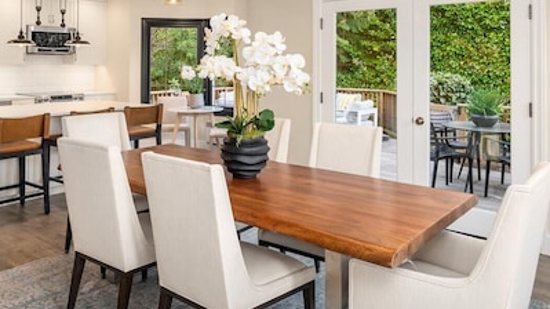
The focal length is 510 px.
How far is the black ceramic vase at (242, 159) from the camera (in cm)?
262.3
